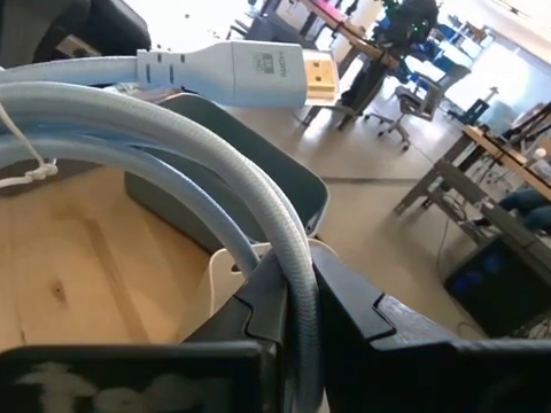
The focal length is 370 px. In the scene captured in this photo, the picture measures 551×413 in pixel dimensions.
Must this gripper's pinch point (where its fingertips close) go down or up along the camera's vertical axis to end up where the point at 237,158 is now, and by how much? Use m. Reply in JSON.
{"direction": "up", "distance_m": 0.029}

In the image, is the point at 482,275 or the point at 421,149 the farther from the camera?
the point at 421,149

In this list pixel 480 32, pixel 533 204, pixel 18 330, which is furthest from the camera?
pixel 480 32

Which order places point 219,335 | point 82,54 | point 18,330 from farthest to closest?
point 18,330, point 82,54, point 219,335

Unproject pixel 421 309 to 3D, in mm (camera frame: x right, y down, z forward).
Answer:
(895, 628, 2292)

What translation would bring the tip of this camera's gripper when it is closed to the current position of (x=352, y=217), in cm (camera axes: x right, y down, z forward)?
(54.9, 6.0, 259.6)

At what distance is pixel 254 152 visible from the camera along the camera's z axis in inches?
17.75

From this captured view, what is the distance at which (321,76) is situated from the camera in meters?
0.14

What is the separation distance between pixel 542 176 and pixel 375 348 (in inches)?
122.52

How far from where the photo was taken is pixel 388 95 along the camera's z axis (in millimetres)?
4812

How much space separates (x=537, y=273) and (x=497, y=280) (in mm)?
228

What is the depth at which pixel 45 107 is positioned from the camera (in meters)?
0.08

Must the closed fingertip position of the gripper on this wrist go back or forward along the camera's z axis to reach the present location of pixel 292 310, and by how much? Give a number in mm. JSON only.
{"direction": "back", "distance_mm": 26}

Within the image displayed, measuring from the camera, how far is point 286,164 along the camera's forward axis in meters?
0.45

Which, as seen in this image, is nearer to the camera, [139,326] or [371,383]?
[371,383]

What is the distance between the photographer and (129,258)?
0.32m

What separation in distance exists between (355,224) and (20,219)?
8.152 ft

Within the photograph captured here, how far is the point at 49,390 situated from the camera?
3.6 cm

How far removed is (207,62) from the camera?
0.13 m

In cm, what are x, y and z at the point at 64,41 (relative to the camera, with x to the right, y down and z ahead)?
(-9.8, -7.6, 16.9)

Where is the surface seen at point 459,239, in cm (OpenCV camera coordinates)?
(169.4, 30.0, 344.5)

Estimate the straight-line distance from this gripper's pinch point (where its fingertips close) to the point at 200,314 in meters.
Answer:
0.17

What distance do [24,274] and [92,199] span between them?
102 mm

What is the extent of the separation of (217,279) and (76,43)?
170 millimetres

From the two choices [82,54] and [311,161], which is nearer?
[82,54]

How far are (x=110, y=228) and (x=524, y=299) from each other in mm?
2678

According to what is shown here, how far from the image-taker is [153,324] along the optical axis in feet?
0.94
